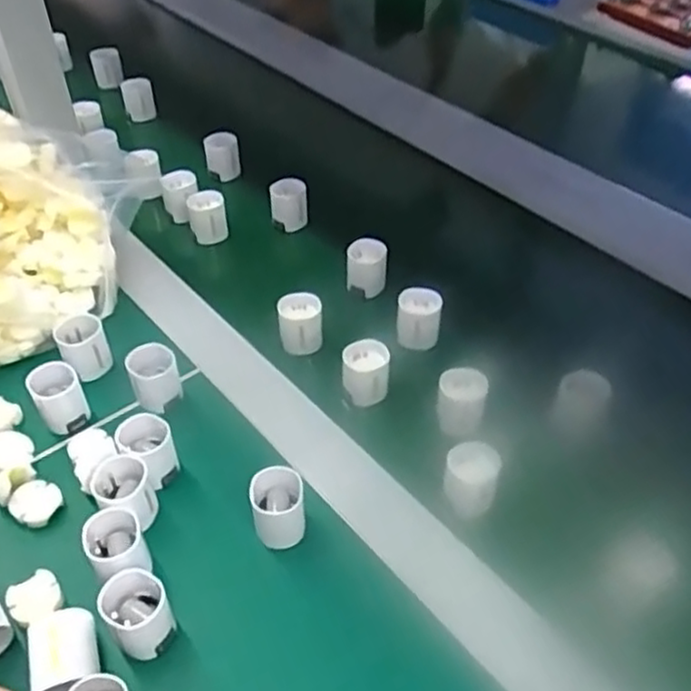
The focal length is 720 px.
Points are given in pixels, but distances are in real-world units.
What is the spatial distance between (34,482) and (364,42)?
46.21 inches

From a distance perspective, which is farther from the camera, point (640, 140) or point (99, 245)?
point (640, 140)

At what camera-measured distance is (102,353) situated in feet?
1.577

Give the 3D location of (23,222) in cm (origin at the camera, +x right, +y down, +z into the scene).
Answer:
(-24.4, -9.3, 54.6)

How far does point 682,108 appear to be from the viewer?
1.839m

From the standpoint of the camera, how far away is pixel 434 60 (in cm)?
157.6

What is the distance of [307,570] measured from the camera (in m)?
0.396

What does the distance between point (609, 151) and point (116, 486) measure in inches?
72.52

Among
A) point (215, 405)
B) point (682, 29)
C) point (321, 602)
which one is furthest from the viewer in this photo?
point (682, 29)

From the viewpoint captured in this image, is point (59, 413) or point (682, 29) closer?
point (59, 413)

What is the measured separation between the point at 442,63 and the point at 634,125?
23.83 inches

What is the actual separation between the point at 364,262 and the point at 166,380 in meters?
0.186

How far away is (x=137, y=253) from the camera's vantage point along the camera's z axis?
58.1 centimetres

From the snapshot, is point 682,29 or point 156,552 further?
point 682,29

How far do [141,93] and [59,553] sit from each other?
1.753 ft

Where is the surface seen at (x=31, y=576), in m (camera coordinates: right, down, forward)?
(-0.166, 0.122, 0.380)

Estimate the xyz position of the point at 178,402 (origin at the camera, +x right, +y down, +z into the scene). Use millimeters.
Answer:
(-109, 37, 469)

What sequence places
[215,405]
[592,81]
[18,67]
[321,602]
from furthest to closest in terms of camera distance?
[592,81]
[18,67]
[215,405]
[321,602]

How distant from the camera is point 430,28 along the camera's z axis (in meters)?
1.504

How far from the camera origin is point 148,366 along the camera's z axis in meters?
0.459

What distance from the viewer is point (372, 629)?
37.0cm

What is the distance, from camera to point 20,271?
1.682ft
